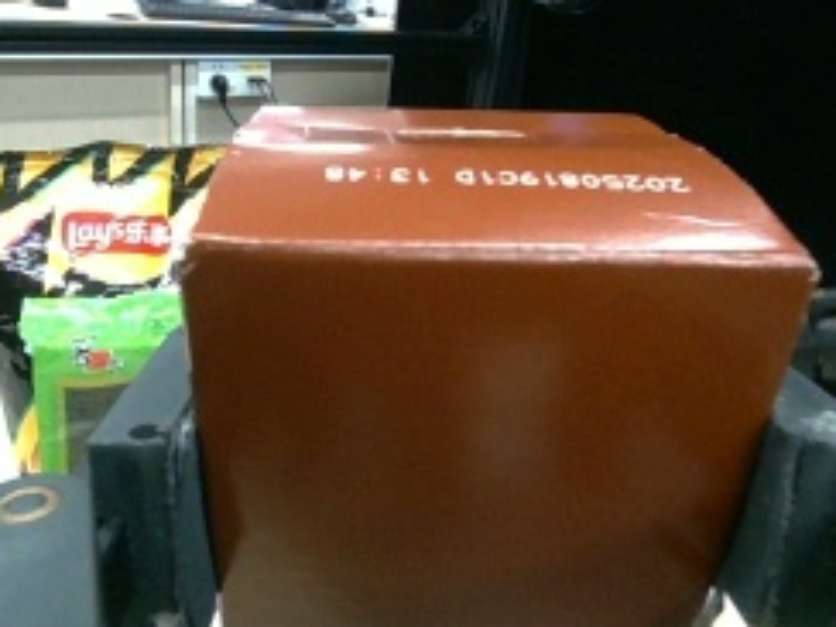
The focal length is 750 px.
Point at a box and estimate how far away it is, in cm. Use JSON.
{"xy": [495, 286], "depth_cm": 6.5}
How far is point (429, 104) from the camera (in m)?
1.475
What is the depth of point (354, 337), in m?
0.067
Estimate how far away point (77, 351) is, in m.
0.322
